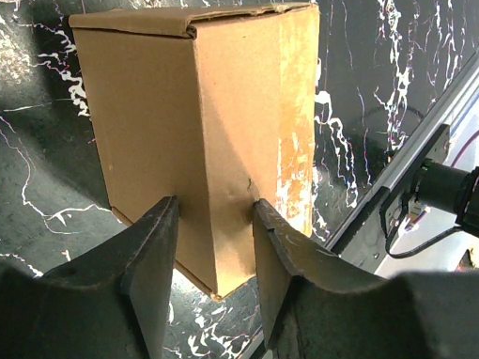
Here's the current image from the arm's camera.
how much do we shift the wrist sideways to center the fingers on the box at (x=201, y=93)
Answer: 0.3 centimetres left.
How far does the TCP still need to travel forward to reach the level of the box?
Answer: About 0.7 centimetres.
